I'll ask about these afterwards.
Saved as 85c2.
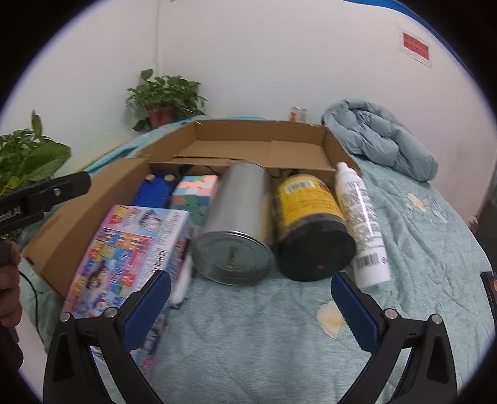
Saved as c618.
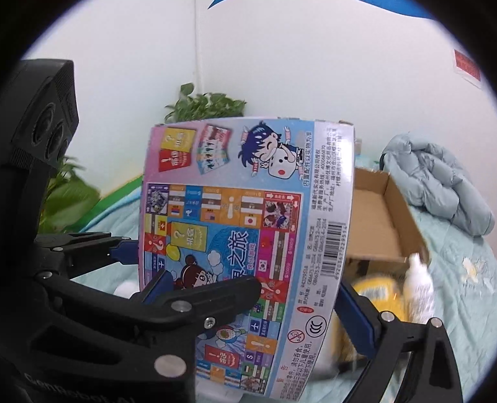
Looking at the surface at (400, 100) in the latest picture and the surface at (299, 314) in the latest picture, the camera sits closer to the surface at (299, 314) in the latest picture.
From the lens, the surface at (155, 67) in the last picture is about 26.8in away.
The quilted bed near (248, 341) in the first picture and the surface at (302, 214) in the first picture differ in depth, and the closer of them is the quilted bed near (248, 341) in the first picture.
